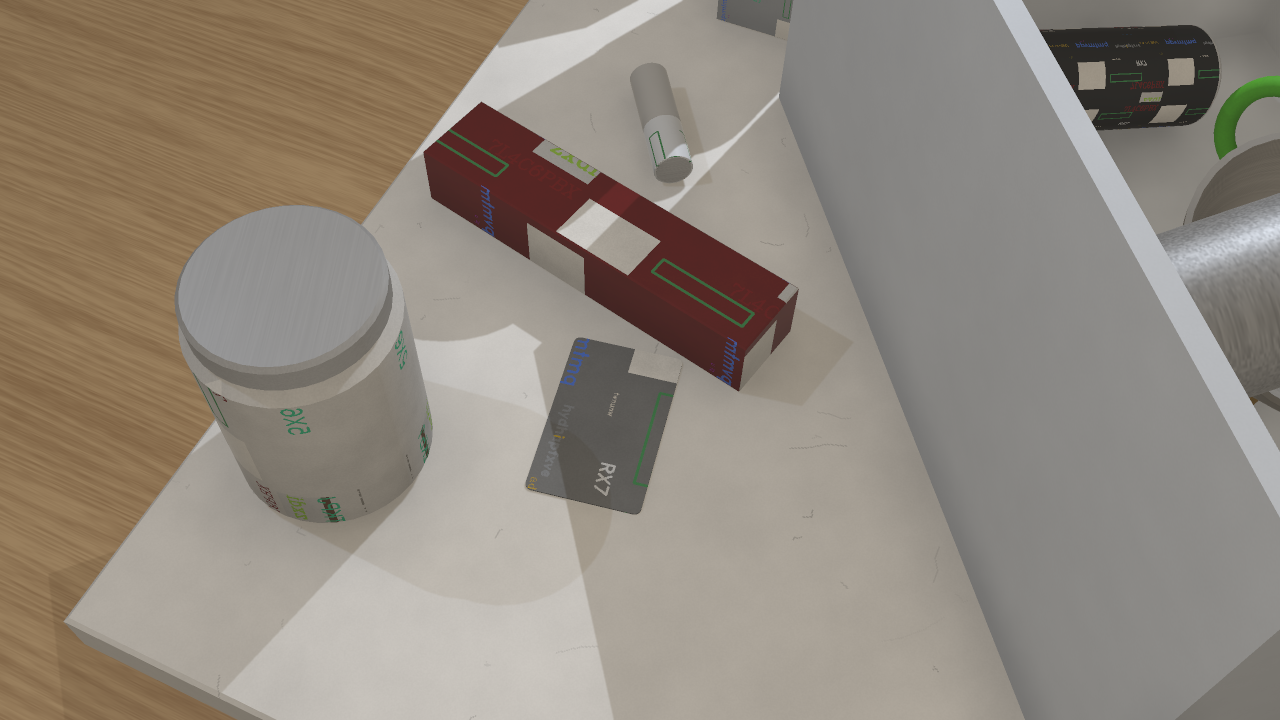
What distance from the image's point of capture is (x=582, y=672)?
533 millimetres

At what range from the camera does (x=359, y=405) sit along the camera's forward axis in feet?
1.635

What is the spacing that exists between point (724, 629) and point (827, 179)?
0.798 ft

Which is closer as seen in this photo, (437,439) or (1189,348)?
(1189,348)

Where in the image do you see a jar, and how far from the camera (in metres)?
(306, 361), 0.469 metres

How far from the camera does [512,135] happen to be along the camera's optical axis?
2.126 feet

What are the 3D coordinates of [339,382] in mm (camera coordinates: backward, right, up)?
(-484, -114, -9)

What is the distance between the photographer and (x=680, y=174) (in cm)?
67.6

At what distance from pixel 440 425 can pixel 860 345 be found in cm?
20.6

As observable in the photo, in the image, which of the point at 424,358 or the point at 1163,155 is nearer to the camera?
the point at 424,358

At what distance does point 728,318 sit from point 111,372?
37.06 inches

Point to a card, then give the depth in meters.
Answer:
[605,426], 0.597 meters

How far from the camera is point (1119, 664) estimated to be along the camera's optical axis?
17.10 inches

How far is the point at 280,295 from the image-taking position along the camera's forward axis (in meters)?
0.485

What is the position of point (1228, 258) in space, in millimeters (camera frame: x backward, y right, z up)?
(-469, 216, 37)

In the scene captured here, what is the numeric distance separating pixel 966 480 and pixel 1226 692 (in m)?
0.166

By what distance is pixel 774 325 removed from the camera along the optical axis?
59.8 cm

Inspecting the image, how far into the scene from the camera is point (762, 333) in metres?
0.588

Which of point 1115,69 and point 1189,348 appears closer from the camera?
point 1189,348
